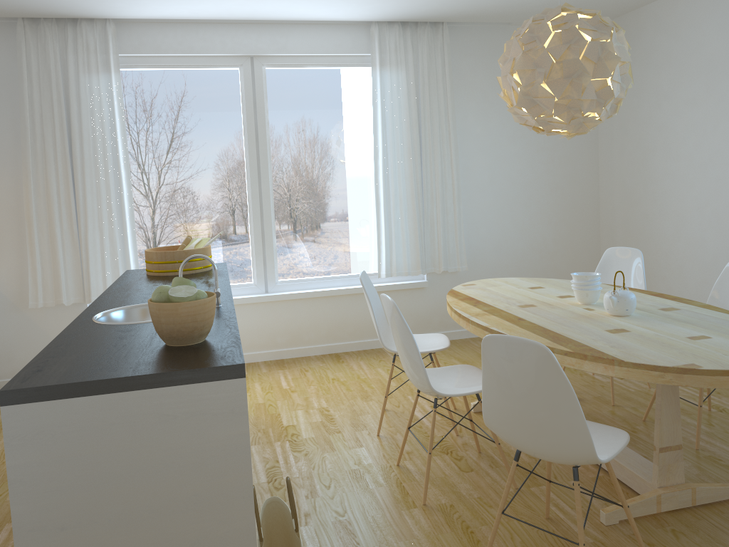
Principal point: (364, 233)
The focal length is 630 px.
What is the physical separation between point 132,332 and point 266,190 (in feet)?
10.1

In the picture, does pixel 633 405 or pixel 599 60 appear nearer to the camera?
pixel 599 60

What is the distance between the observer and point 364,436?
352cm

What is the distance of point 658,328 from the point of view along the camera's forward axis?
2717 millimetres

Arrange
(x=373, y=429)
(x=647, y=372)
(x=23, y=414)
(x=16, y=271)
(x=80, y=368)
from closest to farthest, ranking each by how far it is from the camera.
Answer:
1. (x=23, y=414)
2. (x=80, y=368)
3. (x=647, y=372)
4. (x=373, y=429)
5. (x=16, y=271)

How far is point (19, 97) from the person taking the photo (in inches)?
179

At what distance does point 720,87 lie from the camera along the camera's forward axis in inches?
171

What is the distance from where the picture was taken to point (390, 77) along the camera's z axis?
5.16m

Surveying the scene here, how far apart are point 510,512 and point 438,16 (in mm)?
3760

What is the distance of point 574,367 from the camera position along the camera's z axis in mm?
2436

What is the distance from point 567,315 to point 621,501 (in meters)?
0.96

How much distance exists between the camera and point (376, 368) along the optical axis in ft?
15.7

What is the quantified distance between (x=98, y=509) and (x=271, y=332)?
3.52 meters

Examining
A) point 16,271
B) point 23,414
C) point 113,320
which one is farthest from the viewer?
point 16,271

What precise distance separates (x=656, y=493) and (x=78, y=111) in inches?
172

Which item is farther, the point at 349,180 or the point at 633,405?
the point at 349,180

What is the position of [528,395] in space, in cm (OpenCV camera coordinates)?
(53, 53, 205)

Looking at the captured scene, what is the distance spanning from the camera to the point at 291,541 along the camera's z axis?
7.20 ft

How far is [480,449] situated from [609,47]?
6.79 ft

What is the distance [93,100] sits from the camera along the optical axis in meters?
4.65

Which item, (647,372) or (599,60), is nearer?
(647,372)

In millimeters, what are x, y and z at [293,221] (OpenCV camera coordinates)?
(-588, -98, 5228)

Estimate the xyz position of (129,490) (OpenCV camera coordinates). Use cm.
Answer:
(-61, 67, 165)
